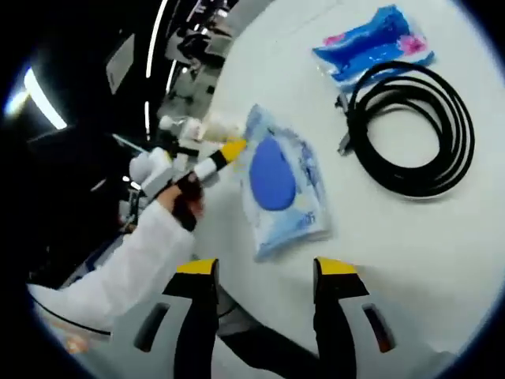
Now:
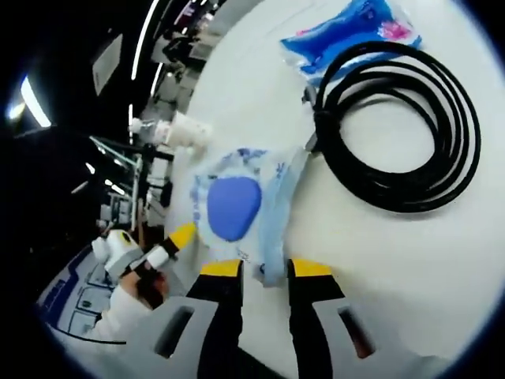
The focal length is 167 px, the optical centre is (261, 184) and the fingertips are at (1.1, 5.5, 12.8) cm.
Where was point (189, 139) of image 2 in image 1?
[223, 135]
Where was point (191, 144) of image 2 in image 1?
[225, 140]
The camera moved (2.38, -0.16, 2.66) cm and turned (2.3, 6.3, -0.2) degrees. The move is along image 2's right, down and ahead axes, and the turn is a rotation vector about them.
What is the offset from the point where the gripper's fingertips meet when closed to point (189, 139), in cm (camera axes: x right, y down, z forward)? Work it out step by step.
Match in image 1: (223, 135)
Lens distortion: too large to triangulate
Depth by eye ≈ 28.5 cm
Right of the camera ≈ -13.5 cm
Down from the camera ≈ -8.4 cm
From the fingertips = (right, down, depth) − fingertips = (-13.5, -8.4, 28.5) − (1.1, 5.5, 12.8) = (-14.6, -13.9, 15.7) cm
Between the fingers? no
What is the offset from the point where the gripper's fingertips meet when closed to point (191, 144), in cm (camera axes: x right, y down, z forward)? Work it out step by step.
Match in image 1: (225, 140)
Lens distortion: too large to triangulate
Depth by eye ≈ 29.2 cm
Right of the camera ≈ -13.4 cm
Down from the camera ≈ -7.7 cm
From the fingertips = (right, down, depth) − fingertips = (-13.4, -7.7, 29.2) − (1.1, 5.5, 12.8) = (-14.5, -13.2, 16.4) cm
Between the fingers? no
